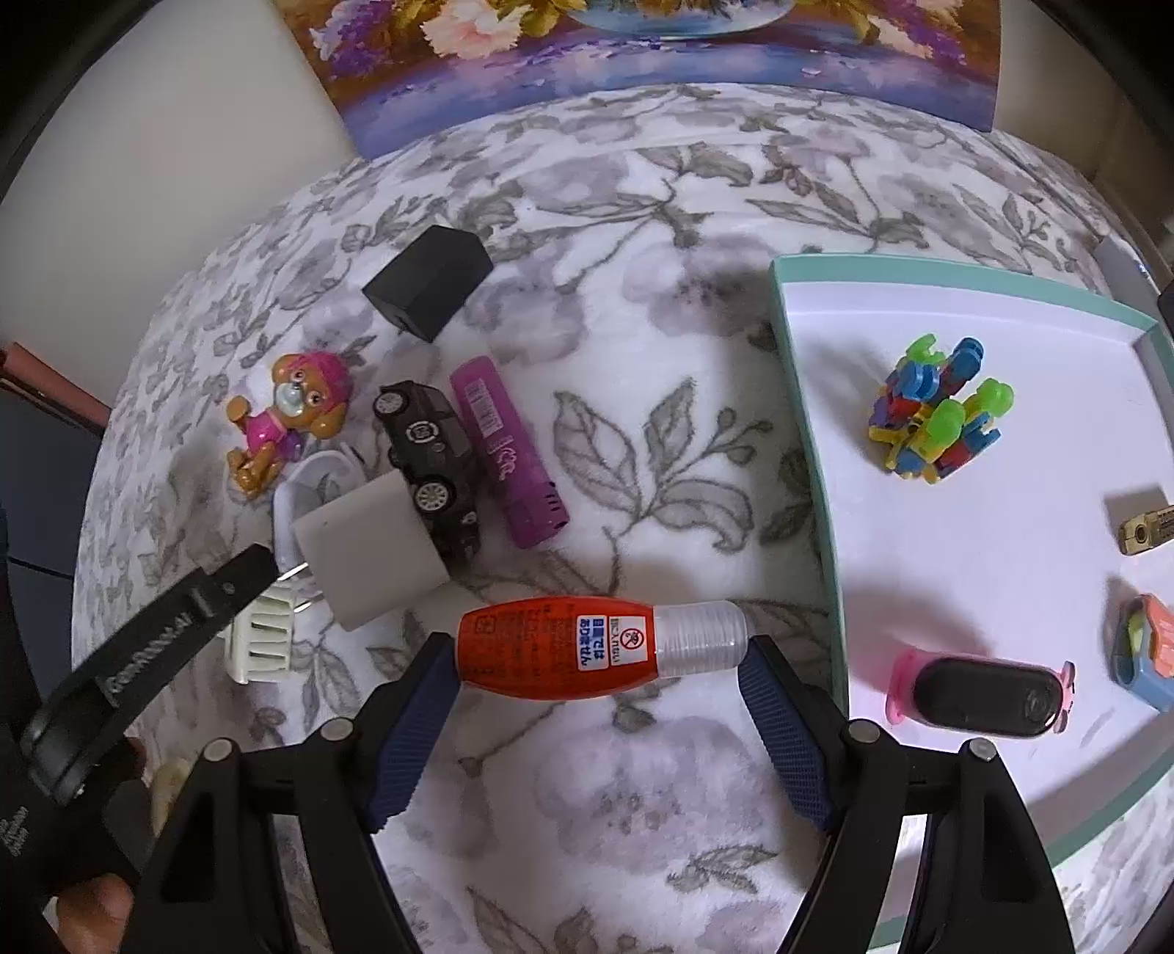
Tell me how wide the orange glue bottle is. Use millimetres.
24 mm.
What's the camera depth reading for the floral blanket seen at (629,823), in millimetres?
123 mm.
How far is the orange glue bottle from me, looking through this camera, in millimetres?
103 mm.
Between the floral blanket seen at (629,823) and the orange glue bottle seen at (544,647), what's the distance, in millimetres?
76 mm.
